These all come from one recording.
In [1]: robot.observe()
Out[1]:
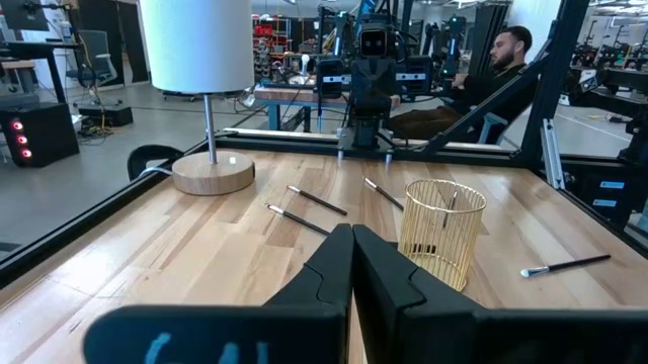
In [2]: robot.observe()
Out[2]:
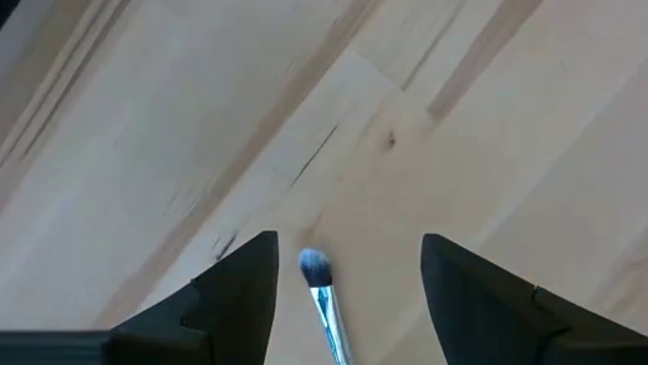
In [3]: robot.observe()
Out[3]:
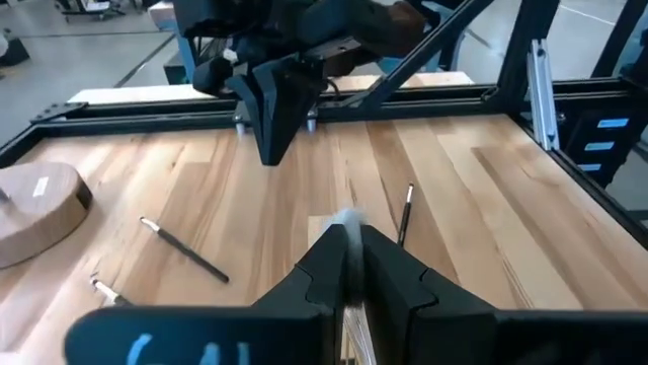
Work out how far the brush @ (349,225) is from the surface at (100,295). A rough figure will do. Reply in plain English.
From the brush @ (349,225) to the surface at (100,295) it is 11 inches.
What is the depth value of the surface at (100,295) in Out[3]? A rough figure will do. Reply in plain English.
From the lens, the surface at (100,295) in Out[3] is about 11 inches away.
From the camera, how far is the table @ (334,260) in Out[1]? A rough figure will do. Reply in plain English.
The range from the camera to the table @ (334,260) in Out[1] is 3 inches.
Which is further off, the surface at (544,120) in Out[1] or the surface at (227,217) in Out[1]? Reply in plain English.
Of the surface at (544,120) in Out[1] and the surface at (227,217) in Out[1], the camera is farther from the surface at (544,120) in Out[1].
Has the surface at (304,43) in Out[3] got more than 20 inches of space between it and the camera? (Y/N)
N.
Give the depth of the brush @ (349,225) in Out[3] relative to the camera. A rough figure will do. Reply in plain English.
The brush @ (349,225) in Out[3] has a depth from the camera of 4 inches.
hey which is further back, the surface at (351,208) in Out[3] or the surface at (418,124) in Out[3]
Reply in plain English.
As for the surface at (351,208) in Out[3] and the surface at (418,124) in Out[3], the farther away is the surface at (418,124) in Out[3].
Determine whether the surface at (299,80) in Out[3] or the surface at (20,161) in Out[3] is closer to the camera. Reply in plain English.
Looking at the surface at (299,80) in Out[3] and the surface at (20,161) in Out[3], what sits nearer the lens is the surface at (299,80) in Out[3].
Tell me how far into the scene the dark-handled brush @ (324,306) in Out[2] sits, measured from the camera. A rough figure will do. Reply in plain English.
The camera is separated from the dark-handled brush @ (324,306) in Out[2] by 6 inches.
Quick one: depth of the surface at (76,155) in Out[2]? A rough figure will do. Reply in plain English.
The depth of the surface at (76,155) in Out[2] is 5 inches.
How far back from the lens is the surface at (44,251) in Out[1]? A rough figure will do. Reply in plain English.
The surface at (44,251) in Out[1] has a depth from the camera of 15 inches.
